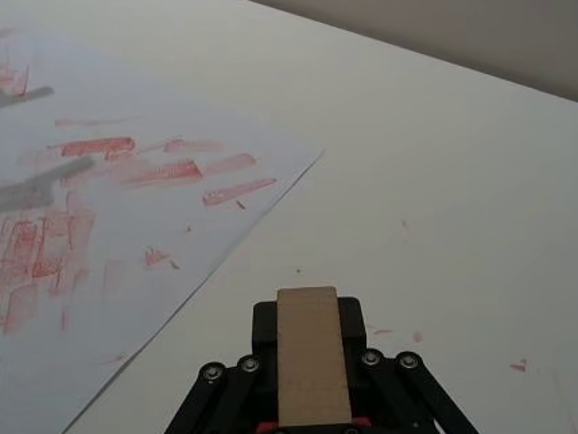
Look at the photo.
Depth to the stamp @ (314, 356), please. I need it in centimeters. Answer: 14.3 centimeters
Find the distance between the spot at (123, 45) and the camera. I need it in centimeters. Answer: 40.4 centimeters
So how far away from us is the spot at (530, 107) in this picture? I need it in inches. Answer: 14.5 inches
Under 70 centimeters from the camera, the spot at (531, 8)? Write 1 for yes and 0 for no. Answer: 1
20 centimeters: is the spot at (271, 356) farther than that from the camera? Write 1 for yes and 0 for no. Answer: 0
